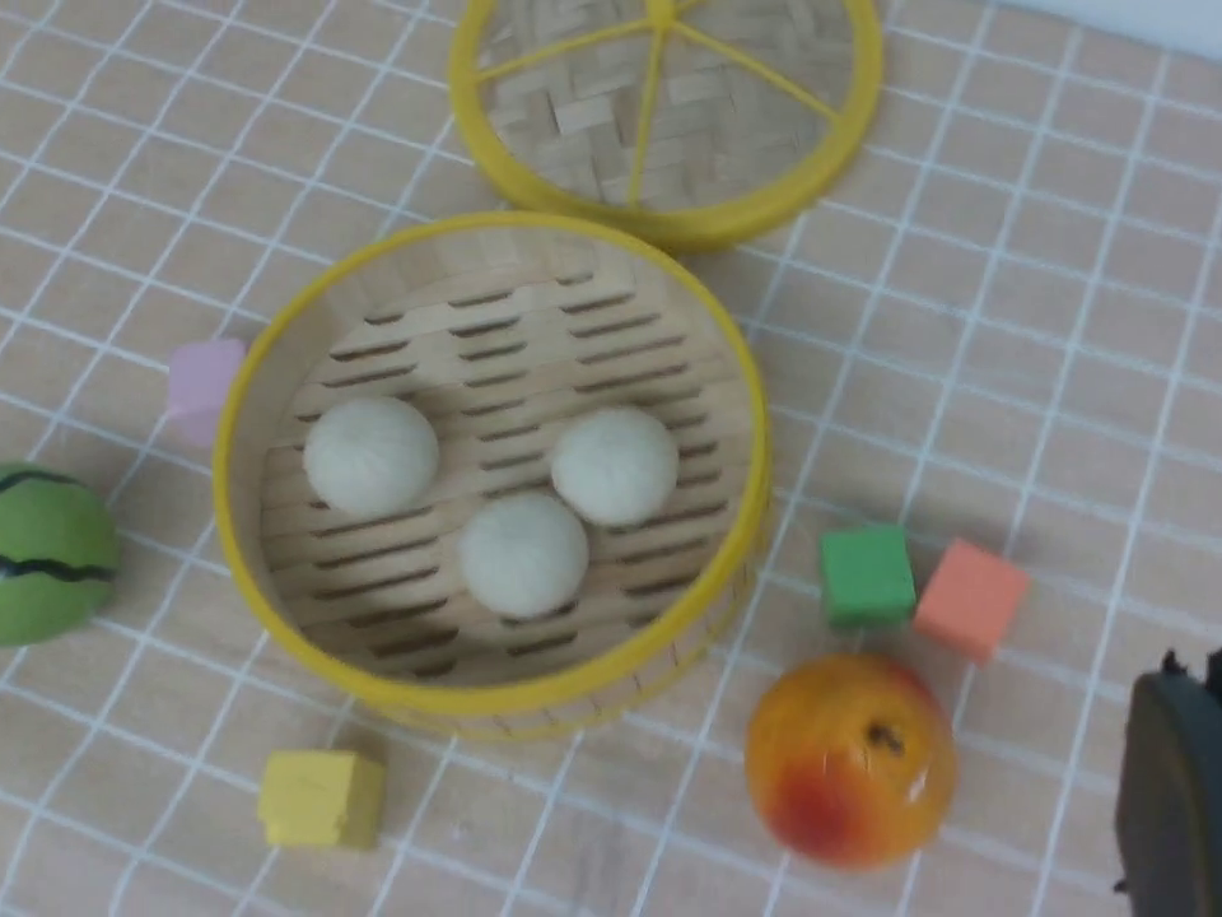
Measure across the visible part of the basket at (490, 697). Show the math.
Physical size ≈ 22.5 cm
Edges: (213, 460), (769, 490)
Size in the image = √((769 - 213)² + (490 - 460)²) = 557 px
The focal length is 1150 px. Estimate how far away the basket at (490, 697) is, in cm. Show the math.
Depth = focal length × physical size / size in the image = 1150 × 22.5 / 557 = 46.5 cm
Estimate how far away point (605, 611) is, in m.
0.47
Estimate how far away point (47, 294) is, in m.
0.58
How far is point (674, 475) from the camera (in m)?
0.49
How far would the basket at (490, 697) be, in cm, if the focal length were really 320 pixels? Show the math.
Depth = focal length × physical size / size in the image = 320 × 22.5 / 557 = 12.9 cm
